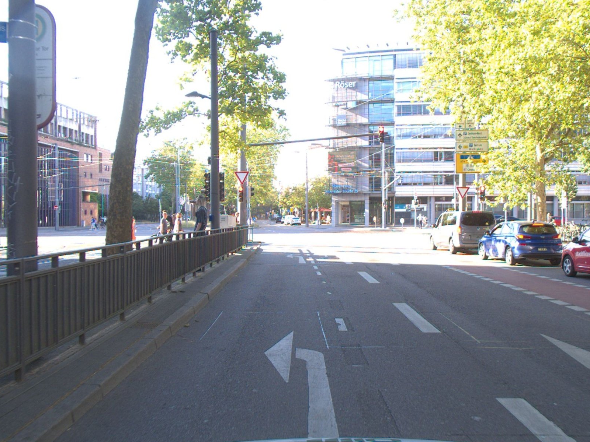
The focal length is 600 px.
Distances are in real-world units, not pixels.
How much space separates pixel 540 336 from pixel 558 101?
733 inches

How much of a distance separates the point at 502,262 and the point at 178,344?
1617cm

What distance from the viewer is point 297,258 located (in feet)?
71.1

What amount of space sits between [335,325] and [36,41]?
16.7 ft

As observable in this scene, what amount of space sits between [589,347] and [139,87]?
8.30 meters

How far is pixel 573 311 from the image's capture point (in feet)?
32.4

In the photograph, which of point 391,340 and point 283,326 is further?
point 283,326

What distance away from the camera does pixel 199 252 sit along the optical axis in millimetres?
14140

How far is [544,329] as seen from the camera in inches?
326

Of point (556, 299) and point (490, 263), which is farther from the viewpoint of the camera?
point (490, 263)

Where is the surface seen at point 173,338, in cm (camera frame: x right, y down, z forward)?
(-154, 141, 762)

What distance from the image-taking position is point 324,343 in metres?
7.38

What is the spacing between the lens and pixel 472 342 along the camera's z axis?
735cm

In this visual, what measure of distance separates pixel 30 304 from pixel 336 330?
4.14 metres

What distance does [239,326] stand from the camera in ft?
27.8

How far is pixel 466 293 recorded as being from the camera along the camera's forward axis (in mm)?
12138

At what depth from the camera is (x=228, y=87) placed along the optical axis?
20.6 meters

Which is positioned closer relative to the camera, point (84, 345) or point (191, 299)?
point (84, 345)

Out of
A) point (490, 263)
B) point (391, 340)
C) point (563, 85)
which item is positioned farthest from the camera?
point (563, 85)

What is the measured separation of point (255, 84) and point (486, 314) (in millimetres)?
14869

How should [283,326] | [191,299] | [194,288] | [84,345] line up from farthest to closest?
1. [194,288]
2. [191,299]
3. [283,326]
4. [84,345]

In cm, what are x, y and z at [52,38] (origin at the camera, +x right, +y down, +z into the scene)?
(-280, -202, 702)

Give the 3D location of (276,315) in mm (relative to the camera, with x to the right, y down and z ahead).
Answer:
(-296, 1423, 9419)
